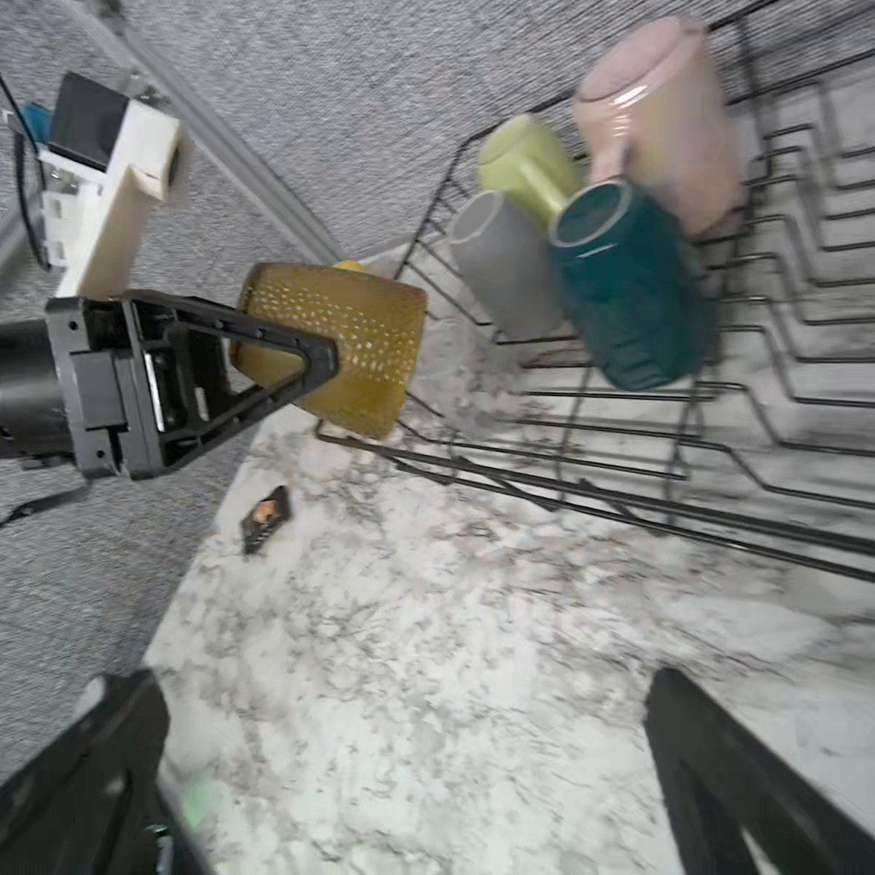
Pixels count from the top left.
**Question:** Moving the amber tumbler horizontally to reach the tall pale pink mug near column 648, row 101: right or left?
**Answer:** right

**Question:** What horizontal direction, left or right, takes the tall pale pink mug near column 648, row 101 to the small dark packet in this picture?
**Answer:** left

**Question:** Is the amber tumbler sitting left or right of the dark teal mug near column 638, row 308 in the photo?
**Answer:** left

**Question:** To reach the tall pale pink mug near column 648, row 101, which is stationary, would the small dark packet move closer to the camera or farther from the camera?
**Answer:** closer

